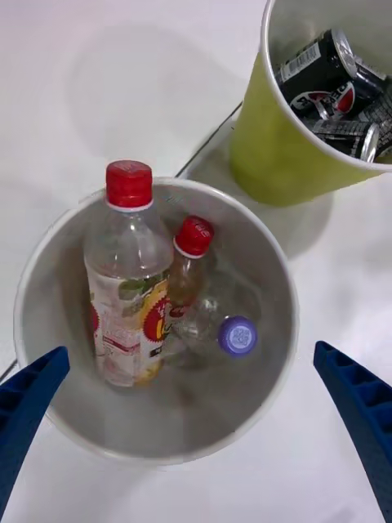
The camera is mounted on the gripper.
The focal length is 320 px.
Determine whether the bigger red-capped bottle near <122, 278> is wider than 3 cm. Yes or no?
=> Yes
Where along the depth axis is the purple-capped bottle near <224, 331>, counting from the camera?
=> 25.8 cm
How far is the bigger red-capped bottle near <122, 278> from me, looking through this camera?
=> 23.2 cm
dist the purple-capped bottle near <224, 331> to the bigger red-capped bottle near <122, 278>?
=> 9.2 cm
